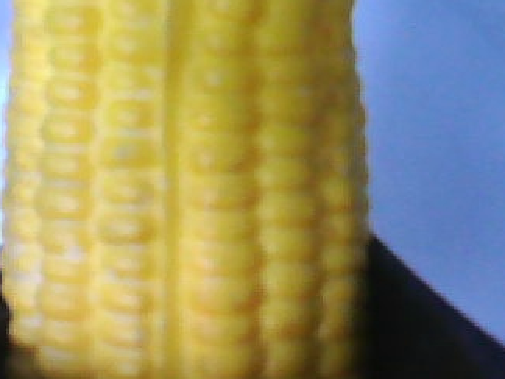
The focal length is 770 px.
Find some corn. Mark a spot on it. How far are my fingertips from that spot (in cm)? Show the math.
Where the fingertips would meet: pixel (194, 289), depth ≈ 11.7 cm
Corn: pixel (184, 197), depth ≈ 7.8 cm
Forward = object depth − fingertip depth = 7.8 − 11.7 = -3.9 cm
Right of the fingertips ≈ -0.2 cm
Down from the fingertips ≈ -2.0 cm
Straight-line distance = √(forward² + right² + down²) = √((-3.9)² + (-0.2)² + (-2.0)²) = 4.4 cm
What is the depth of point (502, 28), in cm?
18.0
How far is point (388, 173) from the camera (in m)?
0.186
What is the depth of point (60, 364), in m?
0.080
